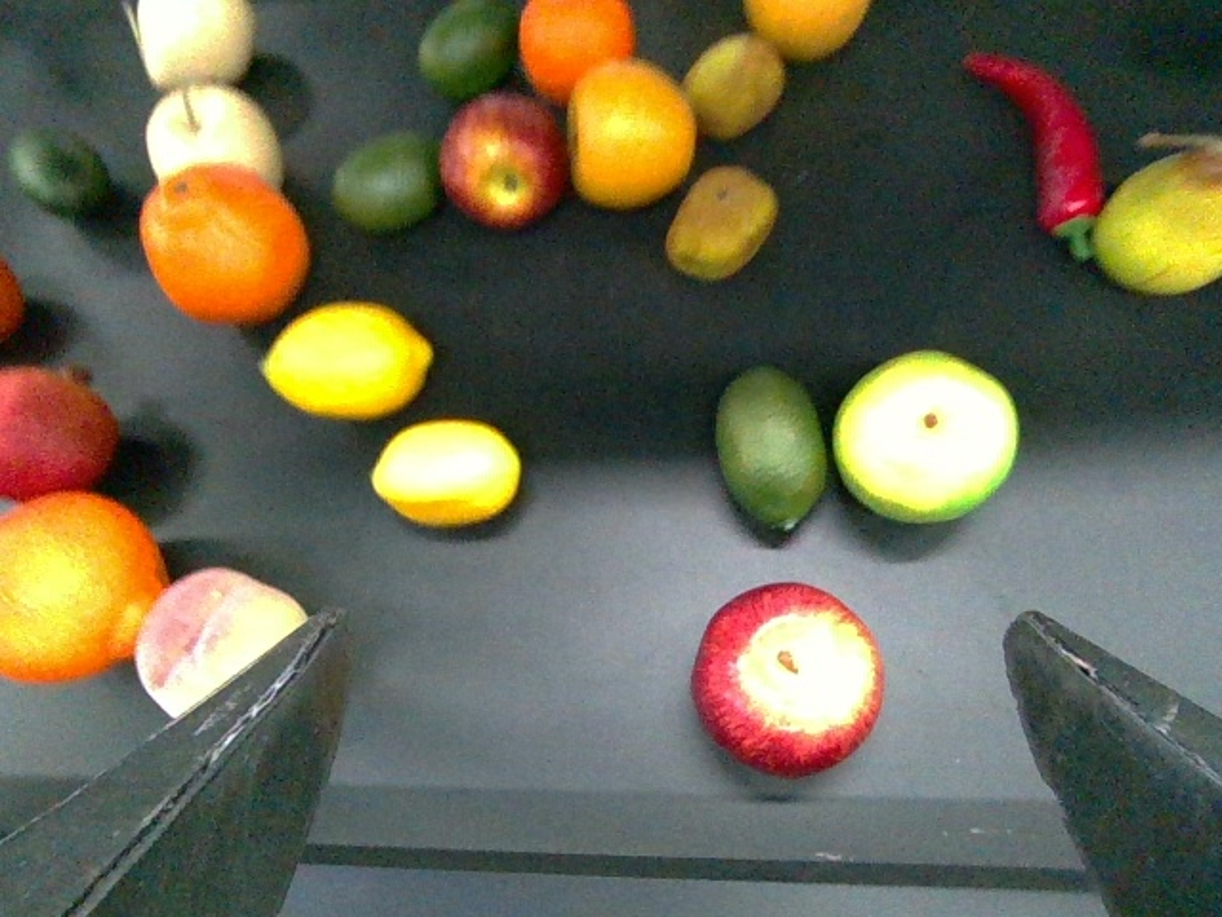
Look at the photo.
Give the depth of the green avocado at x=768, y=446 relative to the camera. Maybe 37.2 centimeters.
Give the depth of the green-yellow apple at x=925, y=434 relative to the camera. Maybe 34.5 centimeters.
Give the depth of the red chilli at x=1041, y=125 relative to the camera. Maybe 46.0 centimeters.
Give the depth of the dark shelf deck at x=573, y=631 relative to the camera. Maybe 39.4 centimeters.
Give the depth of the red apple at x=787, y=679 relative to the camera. Maybe 31.9 centimeters.
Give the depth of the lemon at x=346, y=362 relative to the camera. Maybe 42.1 centimeters.
